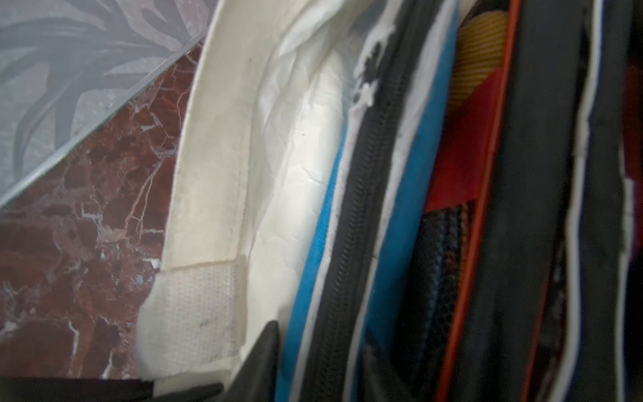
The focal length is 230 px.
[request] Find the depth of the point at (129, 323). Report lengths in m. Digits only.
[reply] 0.244
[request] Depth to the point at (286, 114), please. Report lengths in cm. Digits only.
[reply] 10.6
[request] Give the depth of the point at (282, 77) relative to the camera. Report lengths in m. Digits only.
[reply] 0.099
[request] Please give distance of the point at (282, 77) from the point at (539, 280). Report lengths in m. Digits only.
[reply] 0.117
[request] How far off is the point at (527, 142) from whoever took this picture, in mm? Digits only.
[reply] 76
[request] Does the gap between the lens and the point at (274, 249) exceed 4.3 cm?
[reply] Yes
